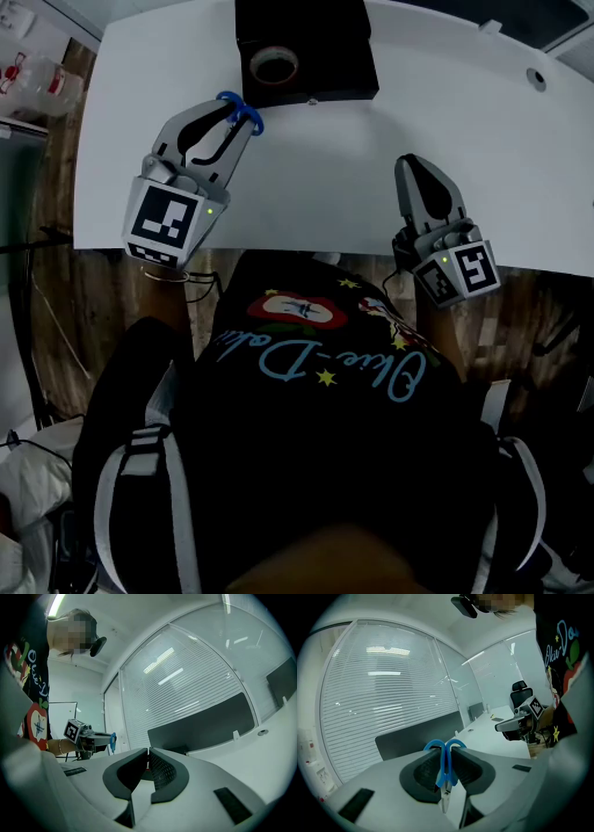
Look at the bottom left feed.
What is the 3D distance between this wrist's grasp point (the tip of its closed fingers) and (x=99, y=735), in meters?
0.252

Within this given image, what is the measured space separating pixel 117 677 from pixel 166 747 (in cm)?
161.5

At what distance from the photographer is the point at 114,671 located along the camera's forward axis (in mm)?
1365

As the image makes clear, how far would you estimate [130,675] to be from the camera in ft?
3.296

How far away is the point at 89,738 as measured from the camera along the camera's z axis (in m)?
0.188

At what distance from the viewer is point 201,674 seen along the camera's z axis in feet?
1.377

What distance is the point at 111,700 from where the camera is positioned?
1.586 meters

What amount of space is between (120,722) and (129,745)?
24.68 inches

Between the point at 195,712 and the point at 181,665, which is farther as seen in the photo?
the point at 181,665

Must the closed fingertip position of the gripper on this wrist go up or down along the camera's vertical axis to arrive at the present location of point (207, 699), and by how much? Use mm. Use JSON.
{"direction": "up", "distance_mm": 142}

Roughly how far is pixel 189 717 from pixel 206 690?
0.236 metres

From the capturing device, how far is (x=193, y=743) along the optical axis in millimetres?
396

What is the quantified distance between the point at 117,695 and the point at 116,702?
0.521 ft

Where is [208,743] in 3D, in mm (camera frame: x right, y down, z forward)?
(371, 192, 340)

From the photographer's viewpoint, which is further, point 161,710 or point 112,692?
point 112,692

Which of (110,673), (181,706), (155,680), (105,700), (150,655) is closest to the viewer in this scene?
(181,706)

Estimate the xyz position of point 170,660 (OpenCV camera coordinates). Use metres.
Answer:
(0.212, -0.530, 0.599)

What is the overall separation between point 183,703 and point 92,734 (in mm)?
580

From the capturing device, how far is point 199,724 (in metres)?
0.389

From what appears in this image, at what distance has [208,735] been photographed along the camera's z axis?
347 mm

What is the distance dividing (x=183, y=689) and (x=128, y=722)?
2.410ft

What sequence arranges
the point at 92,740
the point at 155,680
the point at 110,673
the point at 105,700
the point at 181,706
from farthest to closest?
the point at 105,700 > the point at 110,673 > the point at 155,680 > the point at 181,706 > the point at 92,740

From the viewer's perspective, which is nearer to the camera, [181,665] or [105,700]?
[181,665]

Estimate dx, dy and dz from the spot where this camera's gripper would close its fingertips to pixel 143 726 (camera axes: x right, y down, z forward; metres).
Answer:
(-0.056, 0.095, 0.626)

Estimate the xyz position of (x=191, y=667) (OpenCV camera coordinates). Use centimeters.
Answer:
(34.6, -37.6, 47.1)

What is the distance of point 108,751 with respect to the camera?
1341 mm

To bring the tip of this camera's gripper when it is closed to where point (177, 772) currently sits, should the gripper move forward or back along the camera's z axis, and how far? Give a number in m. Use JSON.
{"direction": "back", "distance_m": 0.062}
